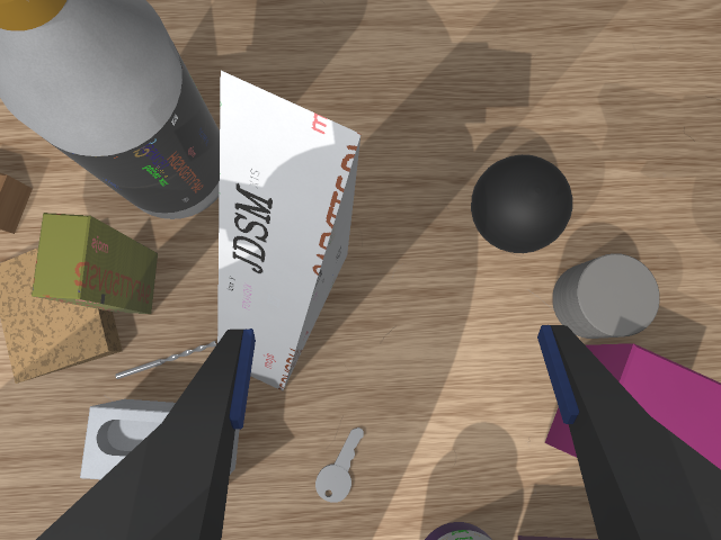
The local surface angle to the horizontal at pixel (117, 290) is 90°.
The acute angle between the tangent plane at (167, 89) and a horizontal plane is 89°.
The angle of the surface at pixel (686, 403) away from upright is 90°.
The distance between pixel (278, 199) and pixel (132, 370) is 183mm.
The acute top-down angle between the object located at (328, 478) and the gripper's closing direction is 53°.
